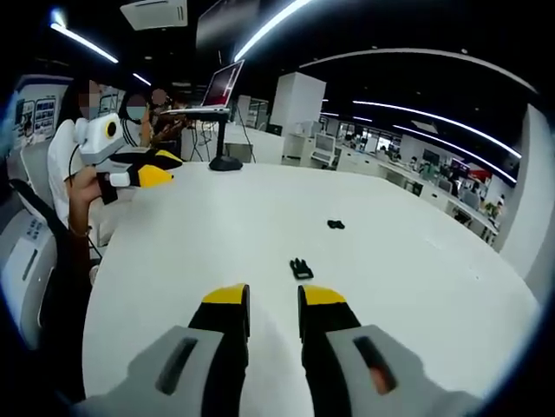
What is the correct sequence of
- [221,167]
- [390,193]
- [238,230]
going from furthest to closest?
[390,193] → [221,167] → [238,230]

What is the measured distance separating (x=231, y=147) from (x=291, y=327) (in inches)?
89.15

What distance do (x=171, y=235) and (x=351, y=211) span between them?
0.361 metres

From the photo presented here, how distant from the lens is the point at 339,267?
219 millimetres

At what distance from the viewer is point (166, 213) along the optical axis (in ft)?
0.830

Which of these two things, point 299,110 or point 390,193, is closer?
point 390,193

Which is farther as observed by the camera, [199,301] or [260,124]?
[260,124]

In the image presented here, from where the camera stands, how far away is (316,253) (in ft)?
0.784

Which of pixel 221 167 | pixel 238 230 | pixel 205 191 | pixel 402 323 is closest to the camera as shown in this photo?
pixel 402 323

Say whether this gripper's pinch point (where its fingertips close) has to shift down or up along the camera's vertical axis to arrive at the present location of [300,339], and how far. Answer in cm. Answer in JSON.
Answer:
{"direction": "down", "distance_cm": 5.4}

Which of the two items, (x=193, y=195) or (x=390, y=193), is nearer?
(x=193, y=195)

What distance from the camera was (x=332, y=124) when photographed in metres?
5.400

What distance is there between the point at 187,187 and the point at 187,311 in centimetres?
28.7

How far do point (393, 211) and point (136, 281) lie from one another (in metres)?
0.592

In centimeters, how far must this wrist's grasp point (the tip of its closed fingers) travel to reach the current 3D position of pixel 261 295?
5.3

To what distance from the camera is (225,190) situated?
1.224 ft

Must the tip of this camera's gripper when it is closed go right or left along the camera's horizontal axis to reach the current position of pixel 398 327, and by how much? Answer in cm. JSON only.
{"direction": "right", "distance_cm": 12.0}

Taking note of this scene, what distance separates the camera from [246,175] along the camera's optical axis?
0.485 meters

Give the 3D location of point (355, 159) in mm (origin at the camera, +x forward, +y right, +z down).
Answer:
(2775, 1295, -824)

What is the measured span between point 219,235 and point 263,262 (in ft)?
0.237

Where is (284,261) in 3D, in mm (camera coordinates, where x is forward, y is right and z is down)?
(215, 9, 63)

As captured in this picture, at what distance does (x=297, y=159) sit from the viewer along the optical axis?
4435mm

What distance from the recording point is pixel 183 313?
0.124 m

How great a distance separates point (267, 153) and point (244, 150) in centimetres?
27.6

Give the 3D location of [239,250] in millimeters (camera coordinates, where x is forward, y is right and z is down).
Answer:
(218, -46, 51)

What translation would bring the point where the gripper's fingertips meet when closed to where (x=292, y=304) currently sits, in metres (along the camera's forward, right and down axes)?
(0.032, 0.004, 0.036)

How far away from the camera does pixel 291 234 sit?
0.269m
